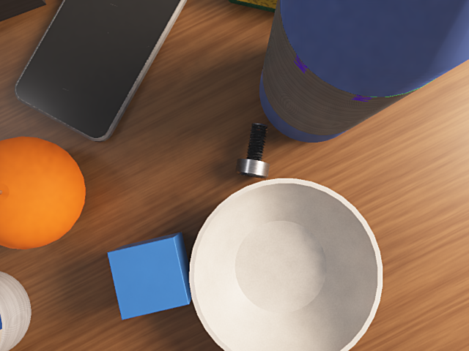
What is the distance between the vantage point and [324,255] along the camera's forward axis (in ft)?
1.05

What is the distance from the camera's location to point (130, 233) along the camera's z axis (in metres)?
0.32

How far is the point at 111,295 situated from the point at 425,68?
10.26 inches

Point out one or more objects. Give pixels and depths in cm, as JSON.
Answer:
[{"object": "cube", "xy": [151, 276], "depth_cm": 28.1}, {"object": "bowl", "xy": [286, 270], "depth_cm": 31.9}]

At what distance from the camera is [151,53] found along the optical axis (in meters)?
0.32

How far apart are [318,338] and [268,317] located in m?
0.04

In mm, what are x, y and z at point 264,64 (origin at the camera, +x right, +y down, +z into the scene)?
(18, -65, 267)

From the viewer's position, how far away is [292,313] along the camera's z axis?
316mm

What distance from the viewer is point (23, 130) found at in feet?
1.07

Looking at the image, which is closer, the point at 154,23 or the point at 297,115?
the point at 297,115

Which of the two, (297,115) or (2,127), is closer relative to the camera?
(297,115)

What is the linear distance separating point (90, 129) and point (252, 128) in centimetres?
11.3

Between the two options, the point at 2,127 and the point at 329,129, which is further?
the point at 2,127

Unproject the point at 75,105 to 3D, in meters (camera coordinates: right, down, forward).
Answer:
(-0.111, -0.049, 0.320)

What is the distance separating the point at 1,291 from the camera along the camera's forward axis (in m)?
0.30

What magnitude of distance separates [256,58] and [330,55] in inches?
7.23

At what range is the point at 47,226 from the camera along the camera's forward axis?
27.2 cm

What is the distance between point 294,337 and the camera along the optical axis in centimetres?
30.4
